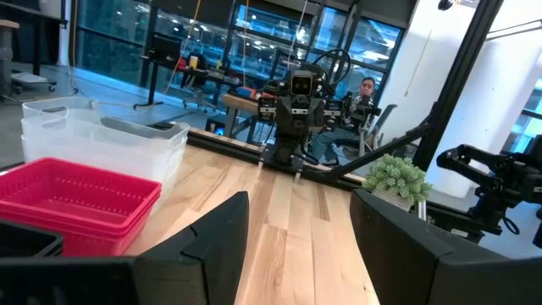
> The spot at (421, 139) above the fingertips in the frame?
yes
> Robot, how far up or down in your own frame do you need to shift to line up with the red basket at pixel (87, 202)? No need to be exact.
down: 13 centimetres
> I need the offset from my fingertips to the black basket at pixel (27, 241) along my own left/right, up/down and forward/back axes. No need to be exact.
left: 22 centimetres; down: 9 centimetres; forward: 9 centimetres
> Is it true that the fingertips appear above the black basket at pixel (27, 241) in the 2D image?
yes
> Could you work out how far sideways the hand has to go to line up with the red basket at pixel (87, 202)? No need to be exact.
left: 26 centimetres
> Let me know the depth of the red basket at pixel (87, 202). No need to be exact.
37 centimetres
